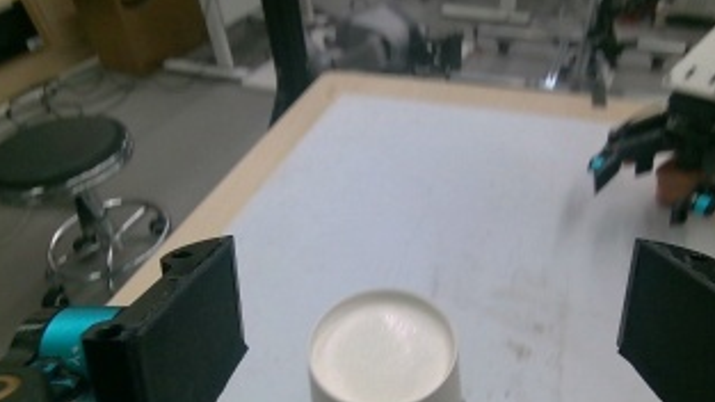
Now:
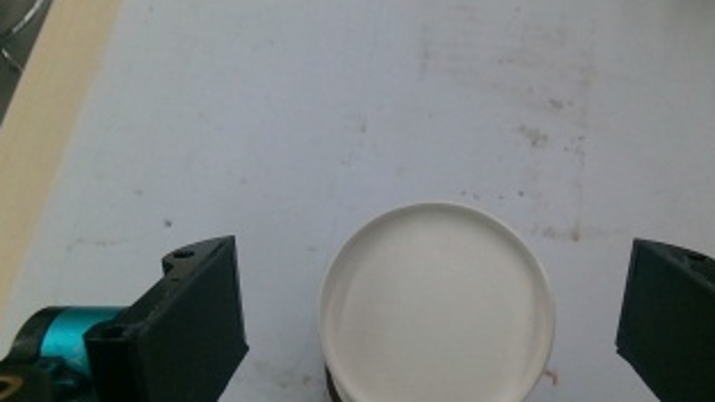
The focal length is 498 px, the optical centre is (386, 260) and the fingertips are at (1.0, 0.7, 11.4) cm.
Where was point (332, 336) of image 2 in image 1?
[313, 370]
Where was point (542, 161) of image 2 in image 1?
[526, 369]
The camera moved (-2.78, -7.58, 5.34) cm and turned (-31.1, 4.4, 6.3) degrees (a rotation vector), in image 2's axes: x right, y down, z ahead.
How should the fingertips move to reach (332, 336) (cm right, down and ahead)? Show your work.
Same point in image 1: (313, 370)
Lens distortion: small
Corrected for the turn = (313, 370) rotated by (31.1, -4.4, -6.3) degrees = (268, 102)
Shift in y = 102 - 336 = -234 px
Pixels from centre = 102 - 260 = -158 px
Depth = (focal length * move down - pixels from centre * move ahead) / shift = (498 * (-7.58) - (-158) * 5.34) / (-234) = (-3774.84 - (-843.72)) / (-234) = -2931.12 / (-234) = 12.5 cm
Right of the camera = (x - centre x) * depth / focal length = (332 - 386) * 12.5 / 498 = -1.4 cm
Down from the camera = (y - centre y) * depth / focal length = (336 - 260) * 12.5 / 498 = 1.9 cm
From the fingertips = (right, down, depth) - fingertips = (-1.4, 1.9, 12.5) - (1.0, 0.7, 11.4) = (-2.4, 1.2, 1.1) cm
Between the fingers? maybe
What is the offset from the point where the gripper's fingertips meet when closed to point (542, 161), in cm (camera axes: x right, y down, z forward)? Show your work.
Same point in image 1: (526, 369)
Lens distortion: small
Corrected for the turn = (526, 369) rotated by (31.1, -4.4, -6.3) degrees = (485, 77)
Shift in y = 77 - 161 = -84 px
Pixels from centre = 77 - 260 = -183 px
Depth = (focal length * move down - pixels from centre * move ahead) / shift = (498 * (-7.58) - (-183) * 5.34) / (-84) = (-3774.84 - (-977.22)) / (-84) = -2797.62 / (-84) = 33.3 cm
Right of the camera = (x - centre x) * depth / focal length = (542 - 386) * 33.3 / 498 = 10.4 cm
Down from the camera = (y - centre y) * depth / focal length = (161 - 260) * 33.3 / 498 = -6.6 cm
From the fingertips = (right, down, depth) - fingertips = (10.4, -6.6, 33.3) - (1.0, 0.7, 11.4) = (9.4, -7.3, 21.9) cm
Between the fingers? no
